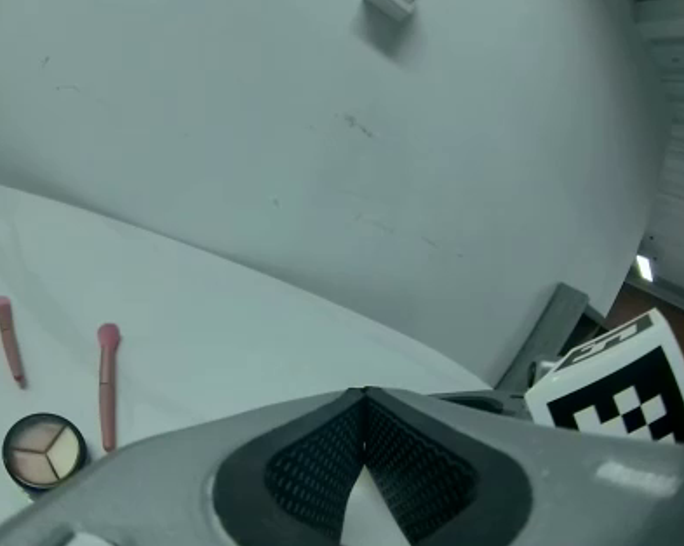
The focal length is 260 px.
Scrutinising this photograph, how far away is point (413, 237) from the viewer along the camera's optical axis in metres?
0.566

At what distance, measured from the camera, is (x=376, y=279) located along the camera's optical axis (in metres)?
0.580

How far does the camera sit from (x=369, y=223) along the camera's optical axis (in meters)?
0.525

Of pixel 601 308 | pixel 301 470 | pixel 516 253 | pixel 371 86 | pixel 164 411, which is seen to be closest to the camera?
pixel 301 470

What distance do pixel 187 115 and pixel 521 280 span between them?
0.976 metres

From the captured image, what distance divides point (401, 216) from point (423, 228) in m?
0.068

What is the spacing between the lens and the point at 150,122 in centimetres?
34.7

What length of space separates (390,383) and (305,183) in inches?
14.16

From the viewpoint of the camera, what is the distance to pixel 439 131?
1.592 ft

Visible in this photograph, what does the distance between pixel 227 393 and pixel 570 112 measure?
3.494ft

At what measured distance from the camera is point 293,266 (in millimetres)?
513

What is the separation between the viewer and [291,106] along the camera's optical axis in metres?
0.400

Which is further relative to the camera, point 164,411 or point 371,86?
point 371,86

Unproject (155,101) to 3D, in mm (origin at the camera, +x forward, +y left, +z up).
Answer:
(336, 310, 272)

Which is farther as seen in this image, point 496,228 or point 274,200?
point 496,228

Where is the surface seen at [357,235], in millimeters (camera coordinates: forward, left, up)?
(527, -31, 76)

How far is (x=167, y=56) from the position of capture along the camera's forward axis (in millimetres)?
311

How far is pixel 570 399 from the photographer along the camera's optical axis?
7.4 centimetres

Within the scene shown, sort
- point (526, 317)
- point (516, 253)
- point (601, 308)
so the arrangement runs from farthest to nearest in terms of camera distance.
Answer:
point (601, 308), point (526, 317), point (516, 253)

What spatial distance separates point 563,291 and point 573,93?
721mm

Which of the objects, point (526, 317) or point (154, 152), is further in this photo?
point (526, 317)

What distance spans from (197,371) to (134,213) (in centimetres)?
34.3

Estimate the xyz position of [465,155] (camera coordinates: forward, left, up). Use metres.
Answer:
(0.523, -0.278, 0.268)
